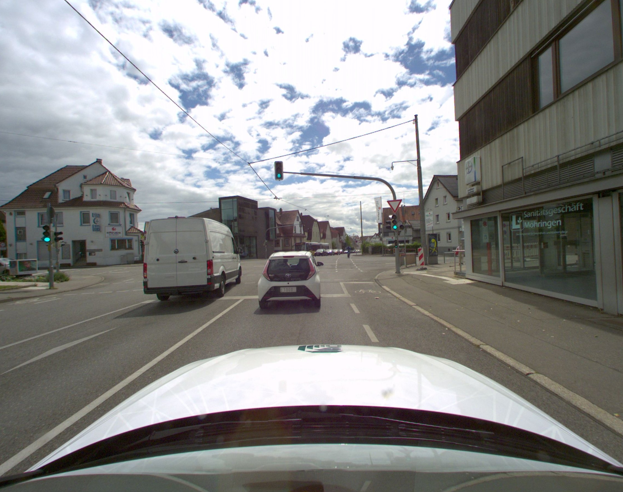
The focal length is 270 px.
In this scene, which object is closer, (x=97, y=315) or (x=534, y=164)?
(x=534, y=164)

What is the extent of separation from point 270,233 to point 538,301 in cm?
4668

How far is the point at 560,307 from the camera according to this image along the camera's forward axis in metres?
5.65

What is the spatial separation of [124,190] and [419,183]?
121 ft

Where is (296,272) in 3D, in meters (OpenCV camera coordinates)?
(-0.35, 0.66, 6.61)

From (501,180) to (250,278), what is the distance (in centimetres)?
1162

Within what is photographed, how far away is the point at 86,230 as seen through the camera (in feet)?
110

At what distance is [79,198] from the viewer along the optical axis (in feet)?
113

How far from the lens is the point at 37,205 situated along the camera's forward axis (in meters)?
33.2

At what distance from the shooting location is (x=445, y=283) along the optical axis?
9.60 meters

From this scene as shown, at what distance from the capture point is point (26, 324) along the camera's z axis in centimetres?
645

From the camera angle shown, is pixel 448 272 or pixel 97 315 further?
pixel 448 272

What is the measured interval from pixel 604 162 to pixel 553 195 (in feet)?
3.25

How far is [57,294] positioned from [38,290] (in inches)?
48.6

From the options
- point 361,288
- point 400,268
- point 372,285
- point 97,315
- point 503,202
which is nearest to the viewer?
point 97,315

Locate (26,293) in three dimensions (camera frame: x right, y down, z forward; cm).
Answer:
(-1259, 205, 1208)

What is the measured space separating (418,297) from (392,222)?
7268 centimetres

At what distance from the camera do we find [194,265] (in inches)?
296

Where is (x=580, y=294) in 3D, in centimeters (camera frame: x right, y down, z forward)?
(584, 104, 567)

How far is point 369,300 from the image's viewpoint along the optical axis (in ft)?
25.5

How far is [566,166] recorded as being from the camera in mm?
5586

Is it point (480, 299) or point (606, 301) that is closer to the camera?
point (606, 301)

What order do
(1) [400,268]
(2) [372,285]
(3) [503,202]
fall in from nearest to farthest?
(3) [503,202]
(2) [372,285]
(1) [400,268]
